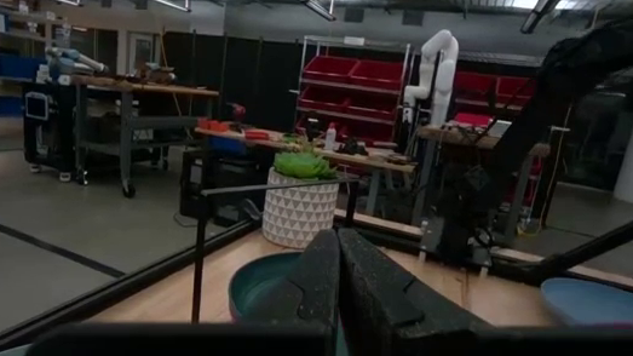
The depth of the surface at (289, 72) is 13.1 ft.
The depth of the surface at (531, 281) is 2.2 ft.
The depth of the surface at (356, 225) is 2.6 ft.
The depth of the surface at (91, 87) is 10.4 ft.
